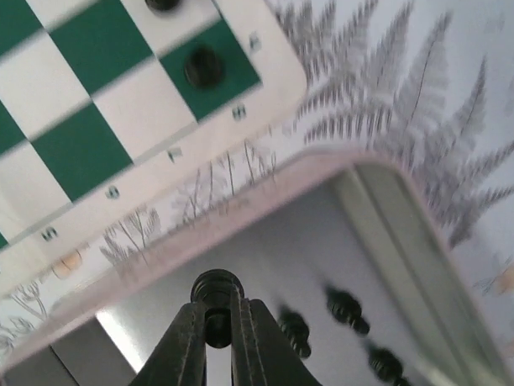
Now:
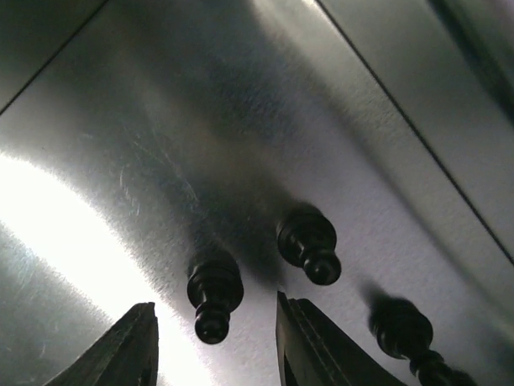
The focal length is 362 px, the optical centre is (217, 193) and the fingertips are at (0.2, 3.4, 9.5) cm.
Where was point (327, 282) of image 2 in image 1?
[363, 332]
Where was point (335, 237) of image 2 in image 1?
[361, 309]
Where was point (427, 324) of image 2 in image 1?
[401, 363]
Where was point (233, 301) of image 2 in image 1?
[304, 335]
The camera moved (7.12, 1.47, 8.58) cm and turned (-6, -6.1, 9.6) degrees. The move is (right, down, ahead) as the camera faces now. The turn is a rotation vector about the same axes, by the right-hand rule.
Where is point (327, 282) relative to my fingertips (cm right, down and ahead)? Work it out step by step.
In image 1: (363, 332)
Lens distortion: small
Corrected for the turn = (363, 332) rotated by (6, 6.1, -9.6) degrees = (423, 267)
Disparity in x = 423 - 327 = 96 px
Pixels from centre = 423 - 217 = 206 px
Depth = (focal length · move right - pixels from centre · move ahead) / disparity = (362 · 7.12 - 206 · 8.58) / 96 = (2577.44 - 1767.48) / 96 = 809.96 / 96 = 8.4 cm
Right of the camera = (x - centre x) · depth / focal length = (327 - 217) · 8.4 / 362 = 2.6 cm
Down from the camera = (y - centre y) · depth / focal length = (282 - 193) · 8.4 / 362 = 2.1 cm
From the fingertips = (right, down, depth) - fingertips = (2.6, 2.1, 8.4) - (0.2, 3.4, 9.5) = (2.4, -1.3, -1.1) cm
Is that point where the fingertips would close? maybe
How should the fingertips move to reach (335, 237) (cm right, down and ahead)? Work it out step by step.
In image 1: (361, 309)
Lens distortion: small
Corrected for the turn = (361, 309) rotated by (6, 6.1, -9.6) degrees = (418, 244)
Disparity in x = 418 - 335 = 83 px
Pixels from centre = 418 - 217 = 201 px
Depth = (focal length · move right - pixels from centre · move ahead) / disparity = (362 · 7.12 - 201 · 8.58) / 83 = (2577.44 - 1724.58) / 83 = 852.86 / 83 = 10.3 cm
Right of the camera = (x - centre x) · depth / focal length = (335 - 217) · 10.3 / 362 = 3.4 cm
Down from the camera = (y - centre y) · depth / focal length = (237 - 193) · 10.3 / 362 = 1.3 cm
From the fingertips = (right, down, depth) - fingertips = (3.4, 1.3, 10.3) - (0.2, 3.4, 9.5) = (3.2, -2.1, 0.8) cm
Is that point where the fingertips would close? no
